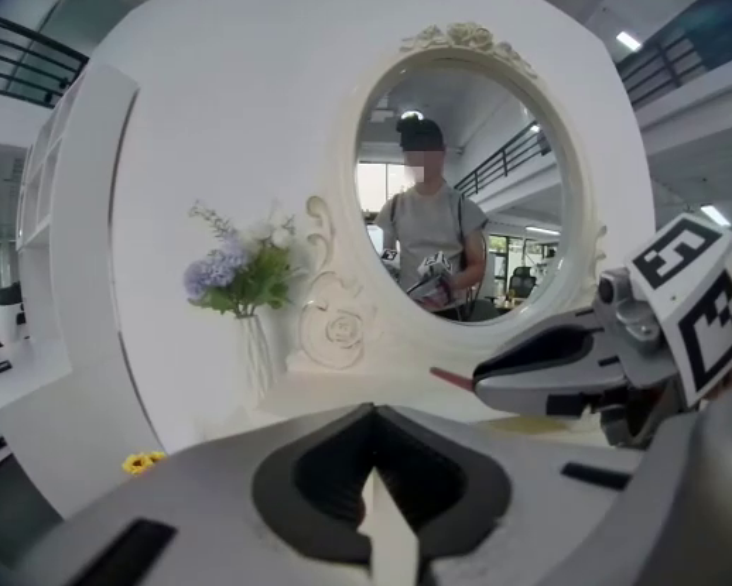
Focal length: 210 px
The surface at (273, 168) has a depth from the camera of 13.8 in.
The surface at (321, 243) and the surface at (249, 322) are 7.0 in apart.
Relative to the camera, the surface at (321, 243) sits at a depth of 13.7 in.
